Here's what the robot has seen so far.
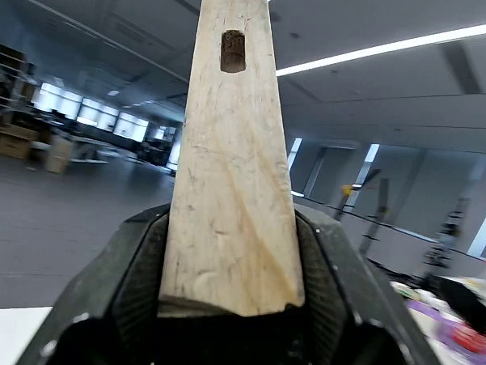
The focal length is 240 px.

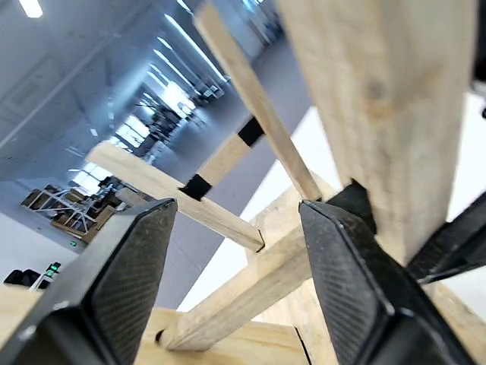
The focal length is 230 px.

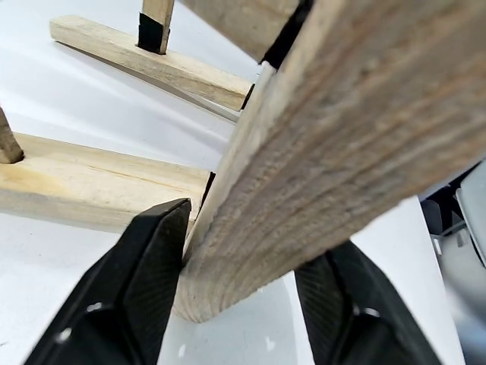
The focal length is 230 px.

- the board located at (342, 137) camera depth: 4.5 centimeters
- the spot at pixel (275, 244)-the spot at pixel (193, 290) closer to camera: the spot at pixel (275, 244)
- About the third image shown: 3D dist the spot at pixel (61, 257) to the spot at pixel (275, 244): 10.9 centimeters
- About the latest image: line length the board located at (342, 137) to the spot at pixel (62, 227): 13.7 centimeters
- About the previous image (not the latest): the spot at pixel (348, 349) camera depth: 6.3 centimeters
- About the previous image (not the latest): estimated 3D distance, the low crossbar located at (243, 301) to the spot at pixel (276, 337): 11.5 centimeters
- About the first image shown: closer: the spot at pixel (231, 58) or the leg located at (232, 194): the leg located at (232, 194)
